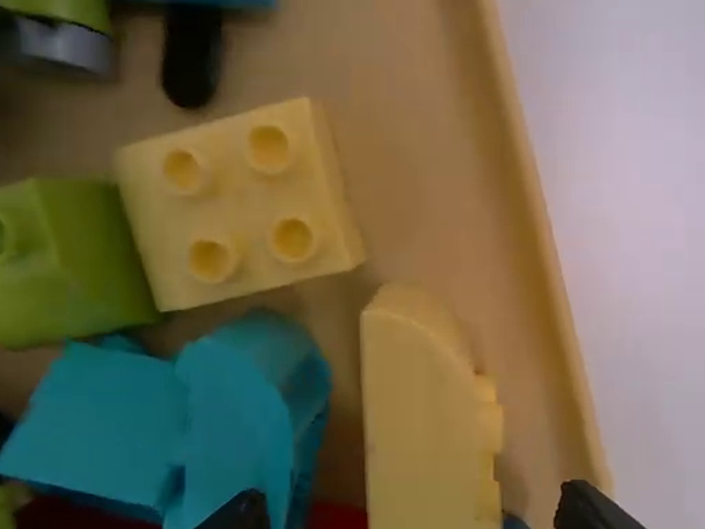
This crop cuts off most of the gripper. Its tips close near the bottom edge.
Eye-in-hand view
Q: What distance lies between the tray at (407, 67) and the tips of the gripper?
[A] 13 centimeters
[B] 6 centimeters
[C] 9 centimeters
A: [C]
Q: Quick one: lateral offset from the jaws to the green block at (51, 263)?
[A] right: 6 centimeters
[B] left: 6 centimeters
A: [B]
Q: what's the forward distance to the green block at (51, 263) from the fingertips along the approach axis
[A] 4 centimeters
[B] 2 centimeters
A: [B]
Q: Which way in the onboard image, up or down, gets the tool pointing at the green block at (51, 263)?
[A] up
[B] down
A: [A]
